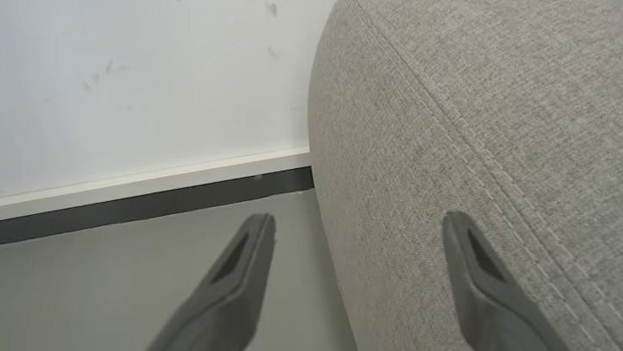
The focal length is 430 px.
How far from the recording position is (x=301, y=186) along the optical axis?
568 mm

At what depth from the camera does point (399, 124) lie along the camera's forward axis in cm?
18.0

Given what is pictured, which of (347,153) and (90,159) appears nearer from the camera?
(347,153)

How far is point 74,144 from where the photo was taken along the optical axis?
0.504 metres

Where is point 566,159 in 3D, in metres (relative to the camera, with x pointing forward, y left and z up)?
(0.115, -0.075, 0.005)

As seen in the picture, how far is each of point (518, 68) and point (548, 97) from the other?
0.067 feet

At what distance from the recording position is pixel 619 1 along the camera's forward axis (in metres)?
0.159

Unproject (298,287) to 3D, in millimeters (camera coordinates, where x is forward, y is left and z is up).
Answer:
(468, 15, -126)

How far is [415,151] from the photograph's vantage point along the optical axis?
0.542ft

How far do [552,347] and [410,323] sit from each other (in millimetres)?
92

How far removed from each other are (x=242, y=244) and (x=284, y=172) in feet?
1.489

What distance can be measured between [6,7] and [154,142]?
17.6 cm

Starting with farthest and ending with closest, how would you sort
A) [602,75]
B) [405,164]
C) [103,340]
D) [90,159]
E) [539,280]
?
[90,159] > [103,340] > [405,164] > [602,75] > [539,280]

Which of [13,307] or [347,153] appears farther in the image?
[13,307]

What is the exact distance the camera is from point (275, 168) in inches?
21.28

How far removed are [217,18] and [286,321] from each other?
31.4 cm

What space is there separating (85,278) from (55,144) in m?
0.154

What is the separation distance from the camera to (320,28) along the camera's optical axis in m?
0.460

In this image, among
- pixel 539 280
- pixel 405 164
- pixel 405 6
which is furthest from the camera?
pixel 405 6

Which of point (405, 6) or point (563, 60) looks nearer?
point (563, 60)

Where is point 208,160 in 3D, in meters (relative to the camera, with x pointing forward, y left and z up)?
(0.540, 0.124, 0.017)

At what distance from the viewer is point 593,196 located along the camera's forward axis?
0.341 feet

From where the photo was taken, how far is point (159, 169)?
21.16 inches
